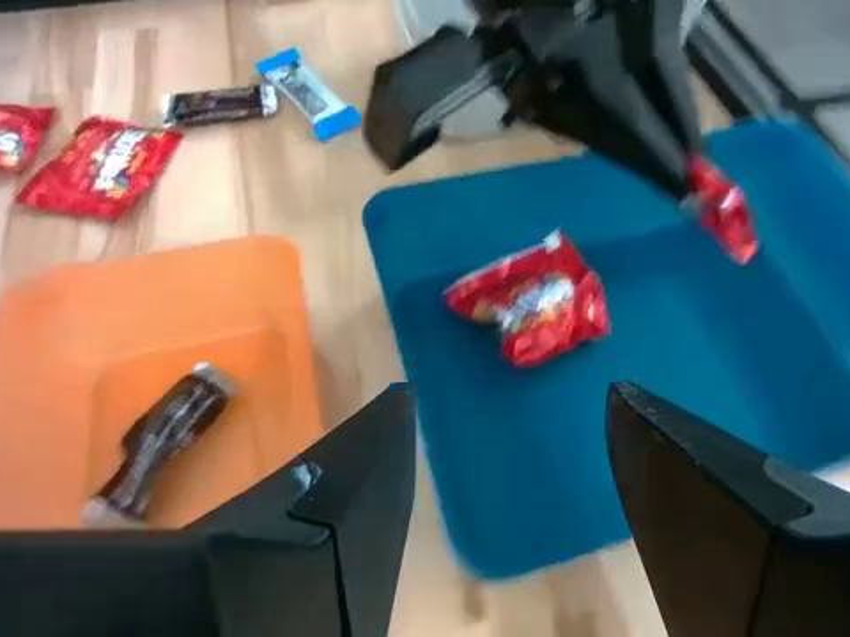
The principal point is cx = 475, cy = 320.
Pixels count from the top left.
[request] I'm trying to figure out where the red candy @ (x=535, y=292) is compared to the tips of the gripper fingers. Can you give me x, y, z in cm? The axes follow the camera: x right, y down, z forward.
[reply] [2.3, -3.1, 20.2]
